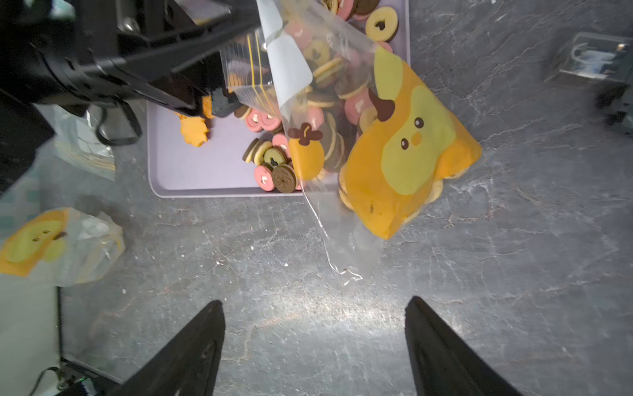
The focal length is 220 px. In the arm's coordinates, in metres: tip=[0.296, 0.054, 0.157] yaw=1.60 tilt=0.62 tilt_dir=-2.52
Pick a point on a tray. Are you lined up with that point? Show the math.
Tray: pixel (192, 171)
Where the gripper would land if lowered straight down: (365, 249)
Offset right in the image ≈ -0.254 m
Offset up in the image ≈ 0.086 m
Image right, in the arm's axes = (cos(yaw), sin(yaw)) = (cos(1.60), sin(1.60)) = (-0.029, 1.000)
Image up, in the arm's axes = (-sin(yaw), cos(yaw)) = (-1.000, -0.029)
Move = offset right × image right + offset up × image up = -0.254 × (-0.029, 1.000) + 0.086 × (-1.000, -0.029) = (-0.079, -0.256) m
Goal = tip + move = (0.296, 0.054) + (-0.079, -0.256) = (0.217, -0.202) m
Length of the move = √((-0.079)² + (-0.256)²) = 0.268 m
Lined up (within 0.02 m)? 0.268 ≥ 0.02, so no
